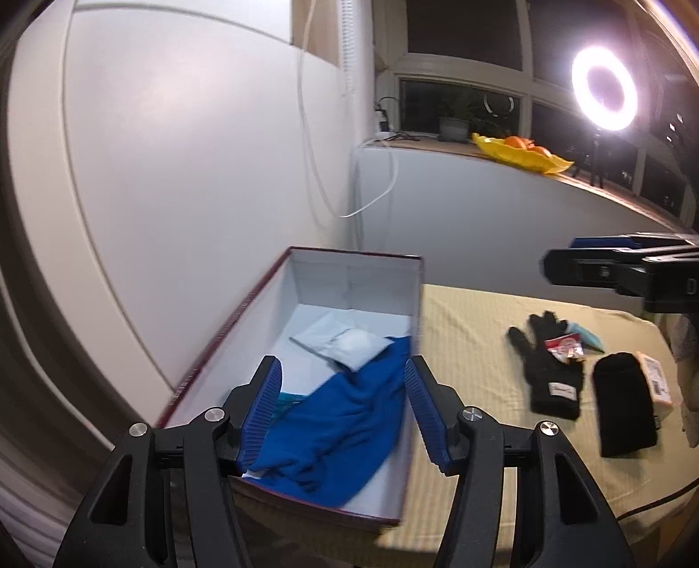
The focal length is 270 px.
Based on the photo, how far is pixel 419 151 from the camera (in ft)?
1.91

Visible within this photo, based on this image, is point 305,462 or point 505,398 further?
point 505,398

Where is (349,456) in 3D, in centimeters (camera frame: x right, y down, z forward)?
(0.1, 15.8, 21.6)

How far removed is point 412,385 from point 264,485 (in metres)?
0.18

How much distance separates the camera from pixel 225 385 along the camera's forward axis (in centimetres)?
24.1

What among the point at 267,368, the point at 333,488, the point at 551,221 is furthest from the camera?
the point at 551,221

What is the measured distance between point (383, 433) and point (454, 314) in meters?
0.22

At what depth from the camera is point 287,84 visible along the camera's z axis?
0.28 meters

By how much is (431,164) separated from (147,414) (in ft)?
2.21

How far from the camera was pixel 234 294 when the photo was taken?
26.2 centimetres

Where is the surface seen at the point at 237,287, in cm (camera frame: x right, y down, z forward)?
(-11.5, 0.3, 26.5)

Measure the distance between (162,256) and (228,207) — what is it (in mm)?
88

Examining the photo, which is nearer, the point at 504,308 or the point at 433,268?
the point at 504,308

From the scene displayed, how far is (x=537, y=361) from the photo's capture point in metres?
0.28

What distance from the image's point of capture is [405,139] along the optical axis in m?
0.83

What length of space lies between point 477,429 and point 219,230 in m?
0.24

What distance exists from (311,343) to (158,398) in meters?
0.22

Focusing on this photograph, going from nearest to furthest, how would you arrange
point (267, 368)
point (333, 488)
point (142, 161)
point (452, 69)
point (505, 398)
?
point (267, 368)
point (142, 161)
point (333, 488)
point (505, 398)
point (452, 69)

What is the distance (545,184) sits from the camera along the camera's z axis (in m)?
0.52

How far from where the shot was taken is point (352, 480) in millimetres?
196

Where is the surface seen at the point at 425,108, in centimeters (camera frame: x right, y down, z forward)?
(36.9, -84.9, 109.7)

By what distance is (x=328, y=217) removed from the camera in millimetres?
517

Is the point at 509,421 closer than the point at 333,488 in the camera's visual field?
No
